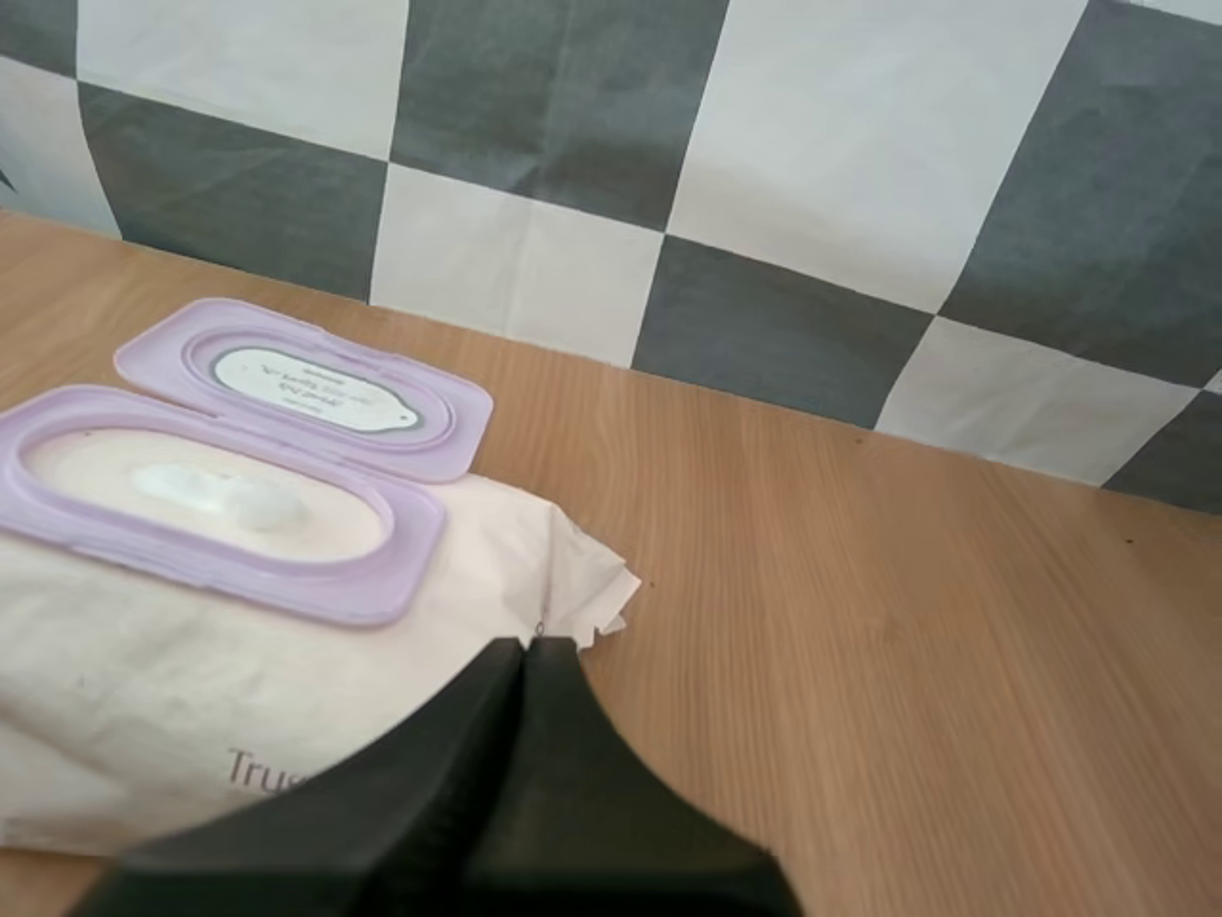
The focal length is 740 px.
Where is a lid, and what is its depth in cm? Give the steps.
Location: (264, 371)
Edges: (146, 332), (476, 446)
Apparent span = sqrt((476 - 146)^2 + (446 - 332)^2) = 349 px
Physical span: about 11.0 cm
Distance from the camera = focal length * physical span / apparent span = 740 * 11.0 / 349 = 23.3 cm
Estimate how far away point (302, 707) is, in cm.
15.4
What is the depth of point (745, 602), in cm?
30.9
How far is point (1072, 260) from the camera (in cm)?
37.9
